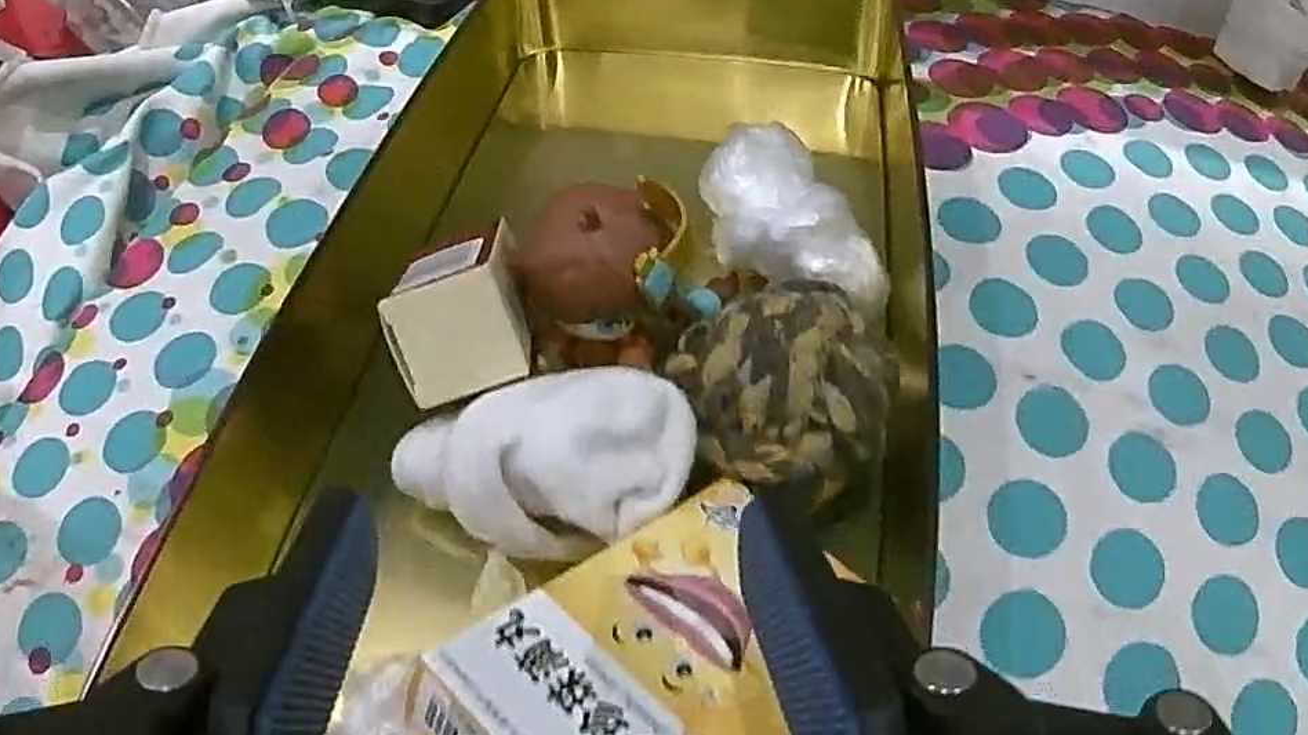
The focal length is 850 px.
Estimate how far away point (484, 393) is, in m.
0.198
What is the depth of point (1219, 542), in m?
0.178
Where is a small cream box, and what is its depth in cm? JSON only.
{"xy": [460, 320], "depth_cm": 19.4}
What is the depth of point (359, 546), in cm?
10.9
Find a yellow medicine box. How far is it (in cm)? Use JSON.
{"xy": [591, 720], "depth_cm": 12.5}
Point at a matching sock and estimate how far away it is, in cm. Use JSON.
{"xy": [556, 458], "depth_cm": 17.5}
